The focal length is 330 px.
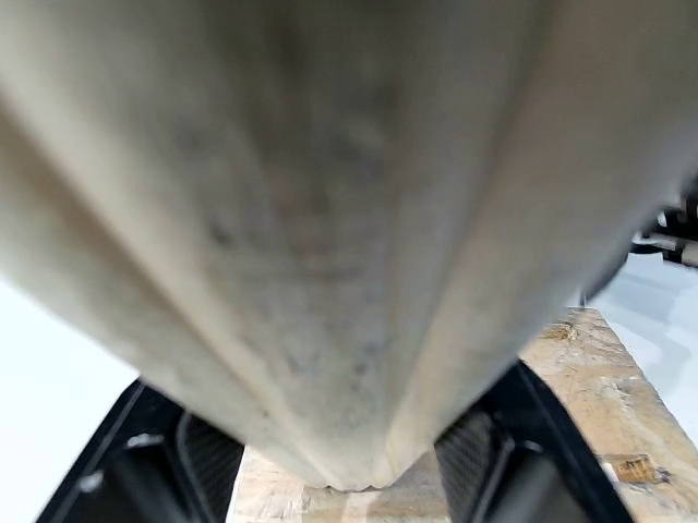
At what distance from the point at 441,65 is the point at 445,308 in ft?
0.099

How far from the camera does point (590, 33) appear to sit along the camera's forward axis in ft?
0.106

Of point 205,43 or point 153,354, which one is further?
point 153,354

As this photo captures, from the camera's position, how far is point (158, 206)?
40mm

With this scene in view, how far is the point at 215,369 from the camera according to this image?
2.20 inches

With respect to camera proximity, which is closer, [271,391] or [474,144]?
[474,144]

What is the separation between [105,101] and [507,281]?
0.053m

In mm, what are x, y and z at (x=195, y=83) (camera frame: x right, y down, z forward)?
(-16, -20, 34)

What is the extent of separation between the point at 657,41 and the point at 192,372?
0.074 metres

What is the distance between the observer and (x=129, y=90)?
0.034 m

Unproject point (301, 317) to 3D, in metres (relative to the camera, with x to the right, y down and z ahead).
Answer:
(-0.007, 0.006, 0.048)

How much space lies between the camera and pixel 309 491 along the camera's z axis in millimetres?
100

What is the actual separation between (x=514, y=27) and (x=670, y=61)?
0.058 feet

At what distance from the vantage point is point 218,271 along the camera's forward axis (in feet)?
0.144

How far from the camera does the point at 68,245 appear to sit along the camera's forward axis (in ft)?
0.135

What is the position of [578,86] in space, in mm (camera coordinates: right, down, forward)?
(24, -20, 35)

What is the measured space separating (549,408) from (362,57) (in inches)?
2.40

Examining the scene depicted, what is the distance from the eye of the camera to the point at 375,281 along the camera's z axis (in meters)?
0.044

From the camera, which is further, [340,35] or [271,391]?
[271,391]

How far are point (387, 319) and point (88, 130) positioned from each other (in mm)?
42

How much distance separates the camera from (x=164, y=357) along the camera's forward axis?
0.053 m
